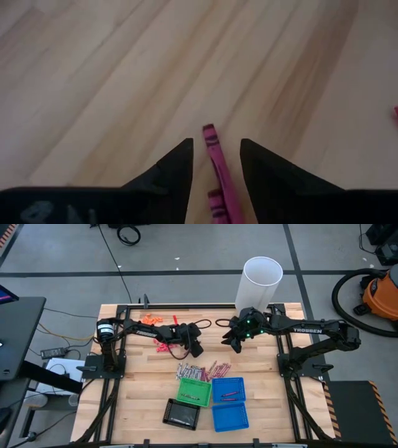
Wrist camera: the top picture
If we only count the gripper's forward direction, how far is the thin magenta wax crayon near (217, 168) from the fingertips (m)? Answer in a sentence. The forward offset of the thin magenta wax crayon near (217, 168) from the gripper's fingertips along the approach axis is 0.013 m.
In the image, to point at the thin magenta wax crayon near (217, 168), up or down for the end effector? Answer in a sentence. To face the thin magenta wax crayon near (217, 168) head-on, the arm should shift in its camera frame down.
